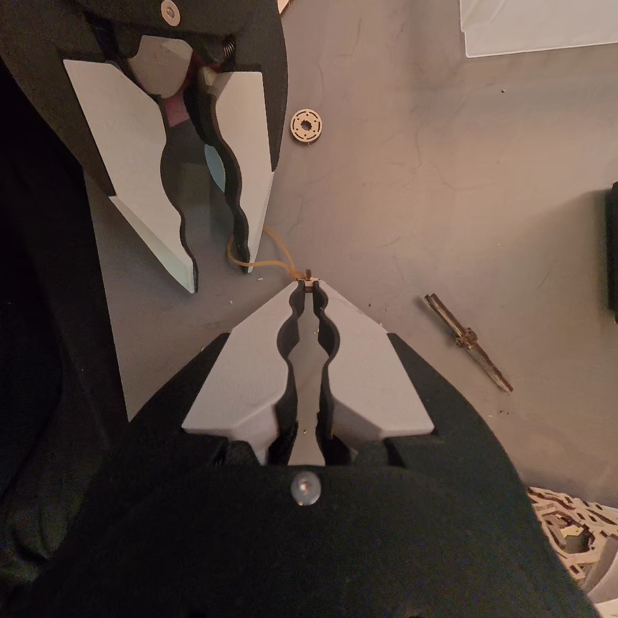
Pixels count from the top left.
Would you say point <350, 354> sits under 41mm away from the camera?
No.
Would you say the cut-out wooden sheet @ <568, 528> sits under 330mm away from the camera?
Yes.
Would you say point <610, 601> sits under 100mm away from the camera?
No.
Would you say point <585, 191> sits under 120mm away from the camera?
No.
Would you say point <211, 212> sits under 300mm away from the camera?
Yes.
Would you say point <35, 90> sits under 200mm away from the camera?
Yes.
